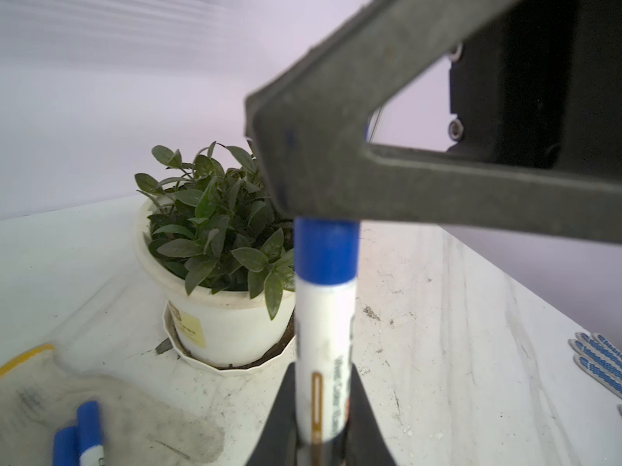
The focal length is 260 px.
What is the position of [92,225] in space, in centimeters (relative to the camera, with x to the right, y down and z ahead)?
(-30.7, -1.1, 38.5)

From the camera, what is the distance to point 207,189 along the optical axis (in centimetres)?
18.1

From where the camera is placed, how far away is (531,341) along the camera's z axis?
1.363ft

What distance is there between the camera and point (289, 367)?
3.45 inches

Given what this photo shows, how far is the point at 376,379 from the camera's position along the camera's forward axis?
316 millimetres

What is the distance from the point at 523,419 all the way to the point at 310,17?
2.158 feet

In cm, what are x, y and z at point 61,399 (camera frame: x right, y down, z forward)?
(-21.2, 13.3, 23.5)

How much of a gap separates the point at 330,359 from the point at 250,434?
0.841ft

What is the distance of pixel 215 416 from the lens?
0.257m

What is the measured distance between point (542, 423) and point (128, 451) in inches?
17.94

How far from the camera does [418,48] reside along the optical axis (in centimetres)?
3.3

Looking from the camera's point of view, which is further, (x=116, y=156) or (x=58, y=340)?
(x=116, y=156)

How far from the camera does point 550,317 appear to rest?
1.535ft

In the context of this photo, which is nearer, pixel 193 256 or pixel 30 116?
pixel 193 256

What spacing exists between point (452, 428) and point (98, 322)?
0.407 meters

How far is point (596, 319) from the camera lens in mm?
491

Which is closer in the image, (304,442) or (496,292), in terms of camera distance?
(304,442)
